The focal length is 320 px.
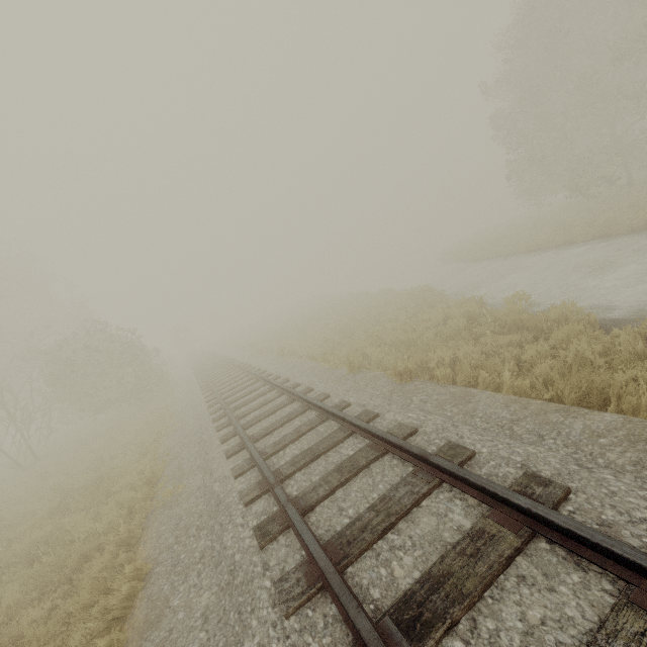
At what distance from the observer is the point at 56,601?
16.9 feet

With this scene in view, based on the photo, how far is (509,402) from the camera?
15.3 feet

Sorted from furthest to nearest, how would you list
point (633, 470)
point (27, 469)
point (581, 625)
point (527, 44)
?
point (527, 44) → point (27, 469) → point (633, 470) → point (581, 625)

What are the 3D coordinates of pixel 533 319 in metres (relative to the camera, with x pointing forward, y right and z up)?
(6.89, 4.47, 0.08)

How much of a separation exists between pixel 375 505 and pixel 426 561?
0.83m

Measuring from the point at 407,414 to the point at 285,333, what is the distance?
18.9m

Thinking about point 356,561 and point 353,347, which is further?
point 353,347

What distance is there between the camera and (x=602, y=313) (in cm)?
744

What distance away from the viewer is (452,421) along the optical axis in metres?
4.74

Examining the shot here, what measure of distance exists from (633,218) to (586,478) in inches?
663

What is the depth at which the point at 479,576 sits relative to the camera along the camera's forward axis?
7.89 feet

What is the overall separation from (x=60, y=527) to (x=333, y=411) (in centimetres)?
723

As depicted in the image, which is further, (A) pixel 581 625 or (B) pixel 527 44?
(B) pixel 527 44

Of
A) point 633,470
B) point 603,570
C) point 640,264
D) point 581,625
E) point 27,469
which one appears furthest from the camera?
point 27,469

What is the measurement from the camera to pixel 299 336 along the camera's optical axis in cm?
2014

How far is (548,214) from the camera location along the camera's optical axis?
2620cm

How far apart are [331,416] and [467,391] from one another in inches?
96.9

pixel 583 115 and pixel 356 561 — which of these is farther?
pixel 583 115

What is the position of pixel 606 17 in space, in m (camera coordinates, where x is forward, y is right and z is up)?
(17.17, 15.00, 16.23)

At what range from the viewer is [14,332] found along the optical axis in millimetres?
28609

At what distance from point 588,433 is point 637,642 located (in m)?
2.19

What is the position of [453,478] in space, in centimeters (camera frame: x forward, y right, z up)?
(338, 136, -162)
